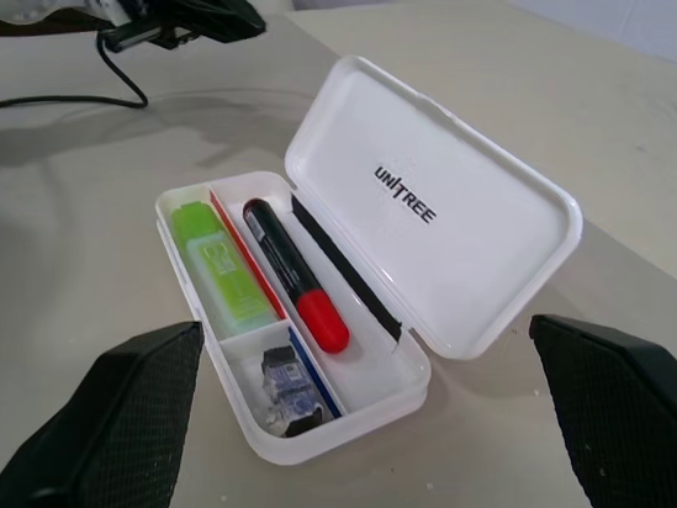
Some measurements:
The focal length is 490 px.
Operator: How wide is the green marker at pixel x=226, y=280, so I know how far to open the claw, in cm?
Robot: The green marker at pixel x=226, y=280 is roughly 2.9 cm across.
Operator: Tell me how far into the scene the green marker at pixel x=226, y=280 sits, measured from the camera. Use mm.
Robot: Along the camera's viewing axis, the green marker at pixel x=226, y=280 is 262 mm out.
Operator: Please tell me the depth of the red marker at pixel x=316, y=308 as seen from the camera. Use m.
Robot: The red marker at pixel x=316, y=308 appears at a camera distance of 0.249 m.
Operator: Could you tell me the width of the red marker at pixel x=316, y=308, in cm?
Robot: The true width of the red marker at pixel x=316, y=308 is 1.7 cm.
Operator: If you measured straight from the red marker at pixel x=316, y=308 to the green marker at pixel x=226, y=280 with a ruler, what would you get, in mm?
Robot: The vector from the red marker at pixel x=316, y=308 to the green marker at pixel x=226, y=280 has a length of 52 mm.
